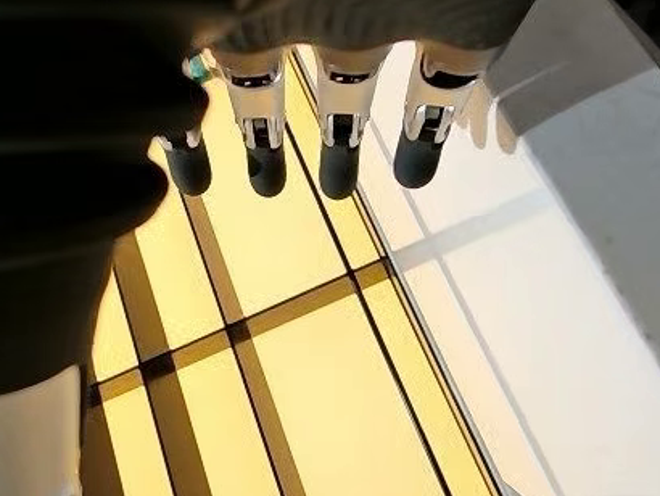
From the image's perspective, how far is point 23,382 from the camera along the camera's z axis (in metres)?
0.06

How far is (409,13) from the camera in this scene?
0.09 m

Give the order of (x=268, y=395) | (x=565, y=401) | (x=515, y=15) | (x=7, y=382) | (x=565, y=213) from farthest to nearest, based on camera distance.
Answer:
(x=268, y=395) → (x=565, y=401) → (x=565, y=213) → (x=515, y=15) → (x=7, y=382)

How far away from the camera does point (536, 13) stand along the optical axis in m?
0.15

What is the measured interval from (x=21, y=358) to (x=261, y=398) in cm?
83.5

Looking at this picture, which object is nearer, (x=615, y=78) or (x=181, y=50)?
(x=181, y=50)

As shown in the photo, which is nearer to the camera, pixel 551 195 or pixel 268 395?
pixel 551 195

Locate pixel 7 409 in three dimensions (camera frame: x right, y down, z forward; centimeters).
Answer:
(-4.5, 2.2, 6.4)

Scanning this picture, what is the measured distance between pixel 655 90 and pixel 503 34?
0.06 meters

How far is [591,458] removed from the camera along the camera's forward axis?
209 millimetres

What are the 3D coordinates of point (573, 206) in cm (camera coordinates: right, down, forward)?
(5.9, -0.9, 13.6)

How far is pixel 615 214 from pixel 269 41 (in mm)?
94

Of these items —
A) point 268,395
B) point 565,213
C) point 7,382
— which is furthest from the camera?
point 268,395

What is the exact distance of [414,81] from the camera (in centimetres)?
12.6

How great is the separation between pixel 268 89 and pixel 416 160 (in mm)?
45

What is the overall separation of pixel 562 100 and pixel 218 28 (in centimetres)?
10.5

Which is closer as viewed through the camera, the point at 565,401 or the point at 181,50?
the point at 181,50

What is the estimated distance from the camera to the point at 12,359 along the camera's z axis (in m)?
0.06

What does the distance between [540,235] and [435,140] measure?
4.2 centimetres

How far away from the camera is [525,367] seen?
236 millimetres

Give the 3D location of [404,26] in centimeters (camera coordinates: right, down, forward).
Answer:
(1.2, -3.5, 9.1)

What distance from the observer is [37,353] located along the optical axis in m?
0.06

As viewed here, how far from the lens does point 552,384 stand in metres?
0.21
